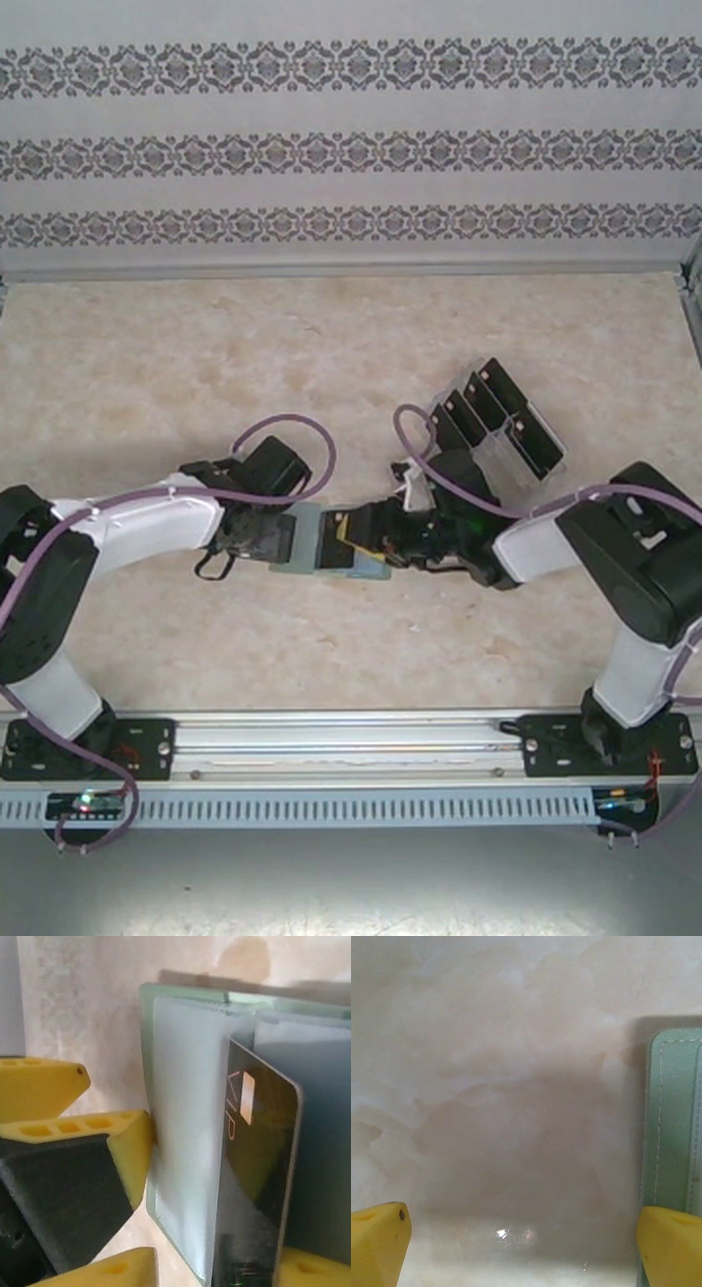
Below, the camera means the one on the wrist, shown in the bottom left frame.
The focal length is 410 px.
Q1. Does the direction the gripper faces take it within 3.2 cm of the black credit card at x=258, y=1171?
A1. yes

